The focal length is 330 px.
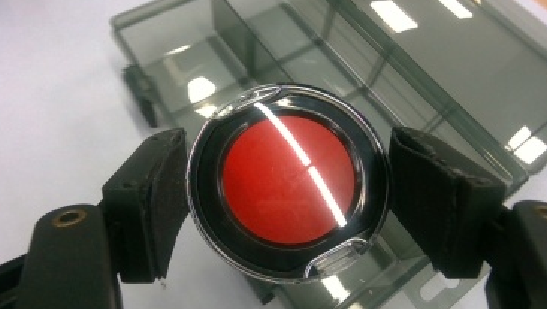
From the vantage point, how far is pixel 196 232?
0.175m

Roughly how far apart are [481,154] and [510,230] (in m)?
0.129

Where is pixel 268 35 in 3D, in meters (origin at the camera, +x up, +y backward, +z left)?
(0.087, -0.238, 0.004)

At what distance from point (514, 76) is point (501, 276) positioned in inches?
8.91

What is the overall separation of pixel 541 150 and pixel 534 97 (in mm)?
41

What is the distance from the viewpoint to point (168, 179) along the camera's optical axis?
0.078 metres

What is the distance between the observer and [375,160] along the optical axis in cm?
9.1

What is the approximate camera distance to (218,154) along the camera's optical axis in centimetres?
8.9

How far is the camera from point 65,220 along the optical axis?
65 millimetres

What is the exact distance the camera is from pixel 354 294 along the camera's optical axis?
0.165 metres

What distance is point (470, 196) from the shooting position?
0.219 ft

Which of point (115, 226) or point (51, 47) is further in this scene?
point (51, 47)

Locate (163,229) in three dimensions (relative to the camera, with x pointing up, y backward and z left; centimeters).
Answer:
(-1.7, -7.4, 2.6)

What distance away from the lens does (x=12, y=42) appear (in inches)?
8.63

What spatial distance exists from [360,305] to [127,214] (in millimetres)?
136

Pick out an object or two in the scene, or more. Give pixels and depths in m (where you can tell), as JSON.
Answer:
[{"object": "round red disc", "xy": [289, 181], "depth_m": 0.088}, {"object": "smoky transparent compartment box", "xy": [262, 69]}]

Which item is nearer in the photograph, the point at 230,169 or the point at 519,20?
the point at 230,169

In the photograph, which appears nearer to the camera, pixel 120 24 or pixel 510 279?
pixel 510 279
